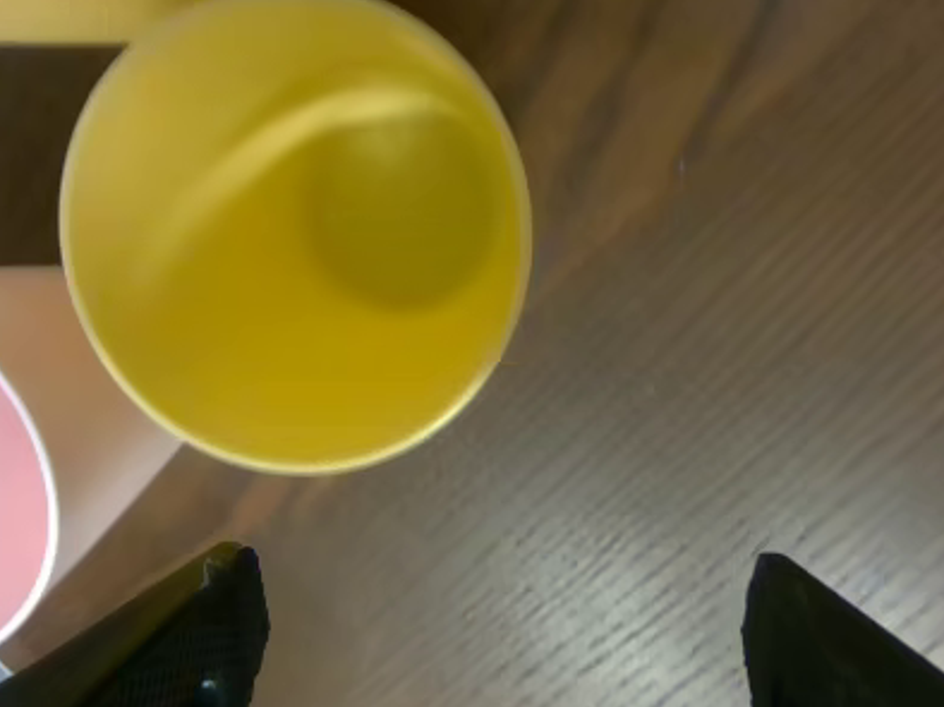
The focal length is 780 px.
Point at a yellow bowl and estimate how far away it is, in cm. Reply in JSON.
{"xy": [295, 226], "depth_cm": 18.9}
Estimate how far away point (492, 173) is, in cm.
19.2
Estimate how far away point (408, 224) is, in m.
0.198
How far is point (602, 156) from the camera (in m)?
0.195
